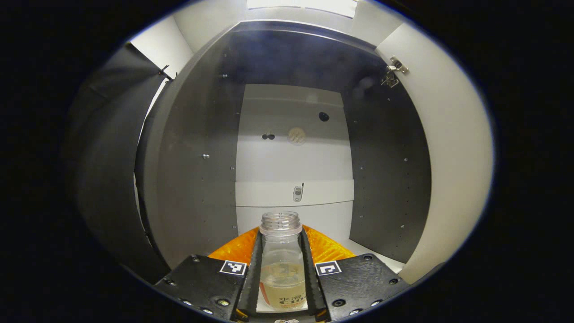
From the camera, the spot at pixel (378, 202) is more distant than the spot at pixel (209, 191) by 9 cm.
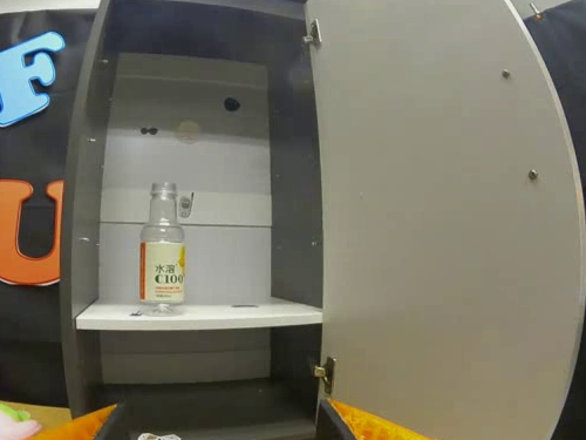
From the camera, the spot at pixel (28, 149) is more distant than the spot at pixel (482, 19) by 50 cm.
